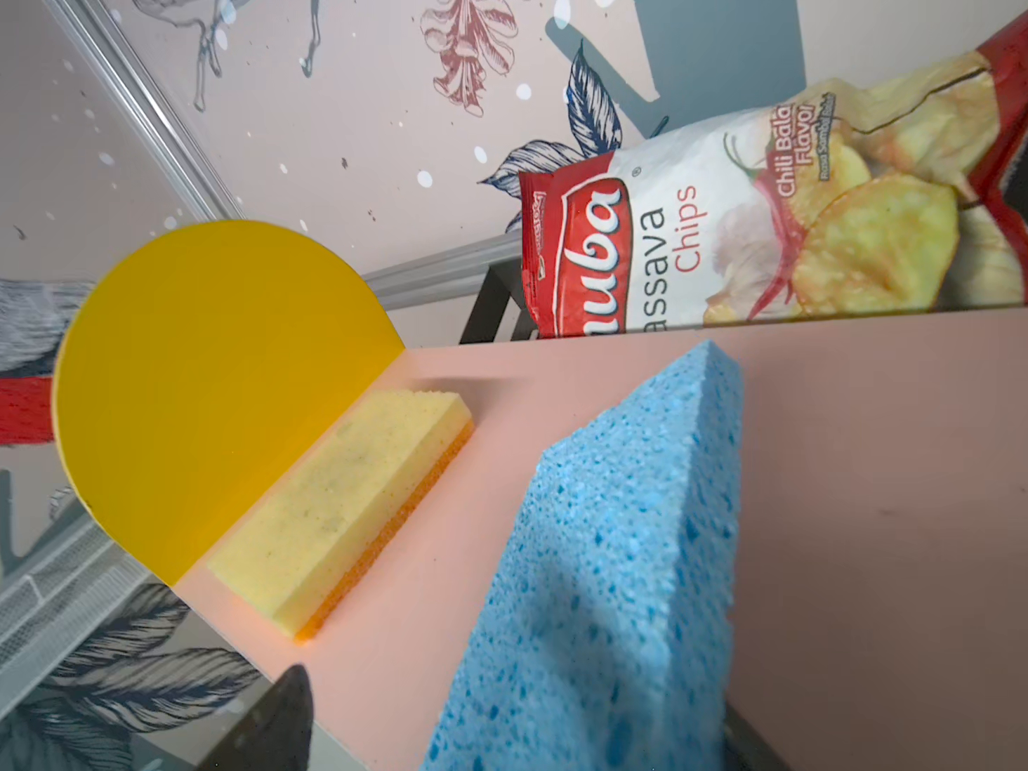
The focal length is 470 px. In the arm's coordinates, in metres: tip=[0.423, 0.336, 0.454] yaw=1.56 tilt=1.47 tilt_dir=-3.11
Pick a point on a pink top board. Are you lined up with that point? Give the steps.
Pink top board: at (951, 618)
Spot straight below the gripper: (498, 698)
Offset right in the picture: about 0.095 m
Offset up in the picture: about 0.012 m
Picture right, in the arm's axes = (cos(yaw), sin(yaw)) = (cos(1.56), sin(1.56)) = (0.011, 1.000)
Picture up, in the arm's axes = (-sin(yaw), cos(yaw)) = (-1.000, 0.011)
Move = offset right * picture right + offset up * picture up = 0.095 * (0.011, 1.000) + 0.012 * (-1.000, 0.011) = (-0.011, 0.095) m
Goal = tip + move = (0.423, 0.336) + (-0.011, 0.095) = (0.412, 0.431) m
Length of the move = sqrt((-0.011)^2 + 0.095^2) = 0.096 m
Lined up (within 0.02 m)? 0.096 >= 0.02, so no
